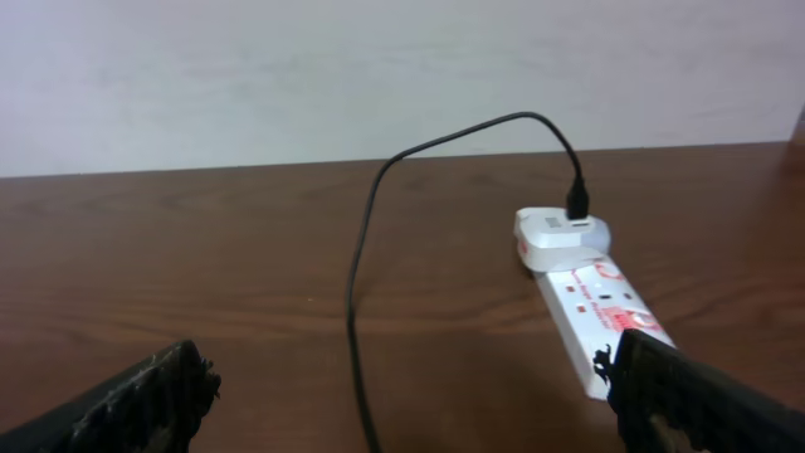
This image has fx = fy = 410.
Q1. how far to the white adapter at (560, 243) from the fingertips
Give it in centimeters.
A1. I'd put it at 26.3 cm.

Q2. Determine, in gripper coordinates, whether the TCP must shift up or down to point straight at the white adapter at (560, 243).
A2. It's down.

